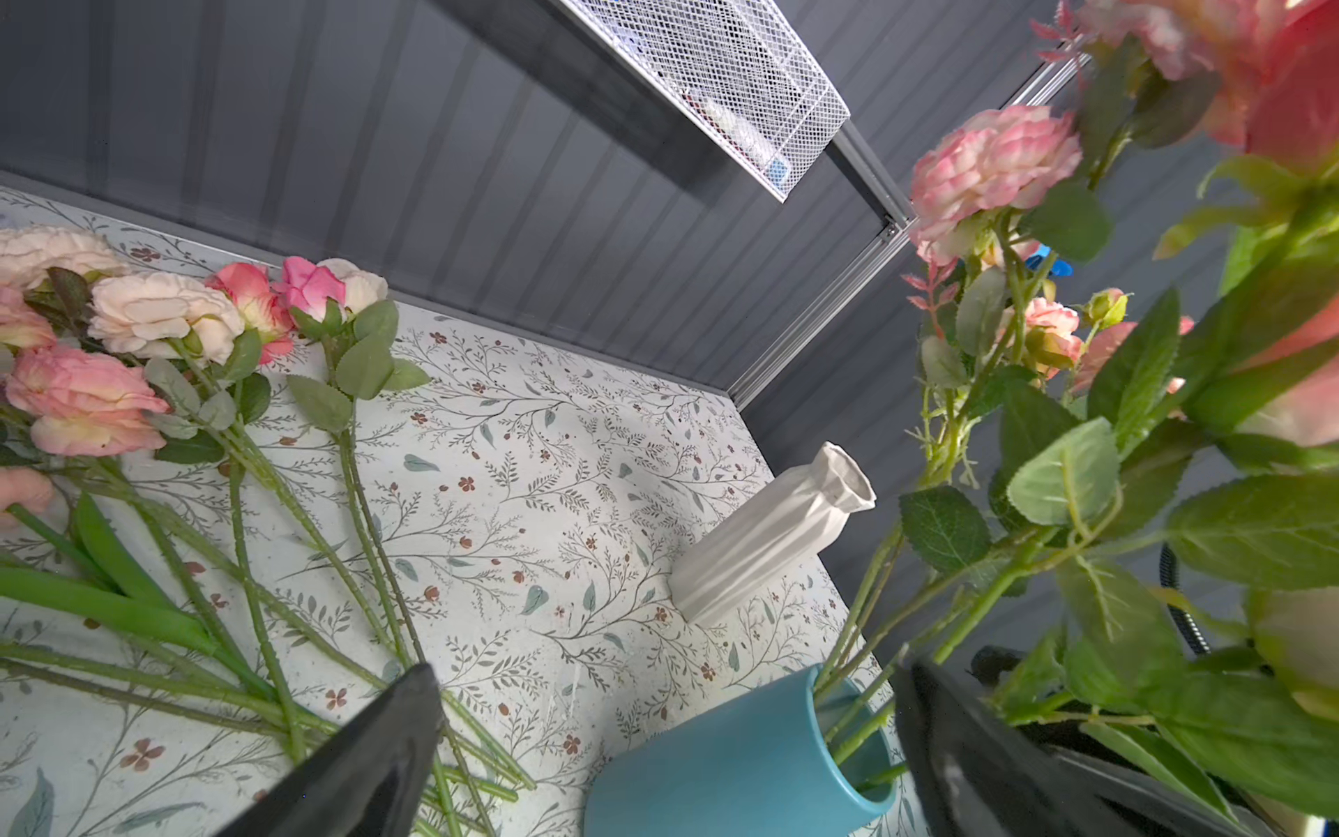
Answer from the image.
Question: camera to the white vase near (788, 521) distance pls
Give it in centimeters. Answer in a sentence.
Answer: The white vase near (788, 521) is at a depth of 45.2 centimeters.

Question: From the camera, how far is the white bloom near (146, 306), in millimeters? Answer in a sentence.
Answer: In camera coordinates, the white bloom near (146, 306) has a depth of 319 millimeters.

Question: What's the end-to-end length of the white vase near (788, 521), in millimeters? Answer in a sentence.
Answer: The actual length of the white vase near (788, 521) is close to 245 millimeters.

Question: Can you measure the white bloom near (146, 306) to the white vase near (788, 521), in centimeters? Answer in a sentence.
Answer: The distance separating the white bloom near (146, 306) and the white vase near (788, 521) is roughly 51.6 centimeters.

